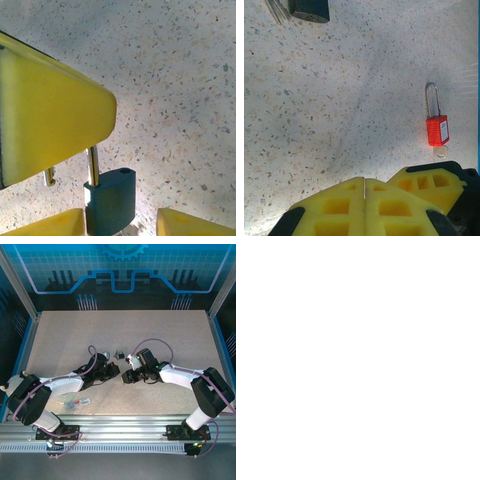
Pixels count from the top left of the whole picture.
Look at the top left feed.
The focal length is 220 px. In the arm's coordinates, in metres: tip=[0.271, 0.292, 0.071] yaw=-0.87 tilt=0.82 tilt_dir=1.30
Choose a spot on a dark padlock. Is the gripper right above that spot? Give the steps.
Dark padlock: pixel (111, 203)
Where the gripper would land: (120, 219)
Offset right in the image ≈ 0.002 m
Offset up in the image ≈ 0.007 m
Image right, in the arm's axes = (cos(yaw), sin(yaw)) = (cos(-0.87), sin(-0.87)) = (0.645, -0.764)
Image up, in the arm's axes = (-sin(yaw), cos(yaw)) = (0.764, 0.645)
Move = offset right × image right + offset up × image up = 0.002 × (0.645, -0.764) + 0.007 × (0.764, 0.645) = (0.007, 0.003) m
Target = tip + move = (0.271, 0.292) + (0.007, 0.003) = (0.278, 0.295) m
Length of the move = √(0.007² + 0.003²) = 0.008 m
Lined up (within 0.02 m)? 0.008 < 0.02, so yes
